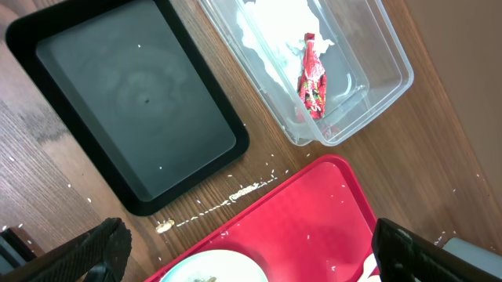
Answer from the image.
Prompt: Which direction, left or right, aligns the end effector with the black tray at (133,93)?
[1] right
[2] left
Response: 2

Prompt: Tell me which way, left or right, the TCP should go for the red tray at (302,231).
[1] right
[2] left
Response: 1

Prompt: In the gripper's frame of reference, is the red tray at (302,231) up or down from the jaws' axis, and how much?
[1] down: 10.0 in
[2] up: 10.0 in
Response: 1

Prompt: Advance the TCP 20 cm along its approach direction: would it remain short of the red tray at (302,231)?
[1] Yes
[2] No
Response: 1

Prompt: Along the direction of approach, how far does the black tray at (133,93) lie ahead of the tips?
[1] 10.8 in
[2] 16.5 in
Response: 1

